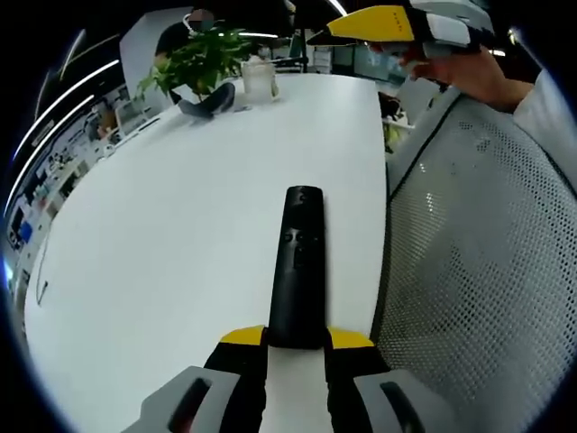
Query: Ignore everything else; how wide is the long black remote control? Measure in millimeters. Tell me briefly.
Result: Looks like 36mm.
Query: how far away is the long black remote control from the camera in this shot
Measure in millimeters. Answer in a sentence.
Result: It's 109mm away.
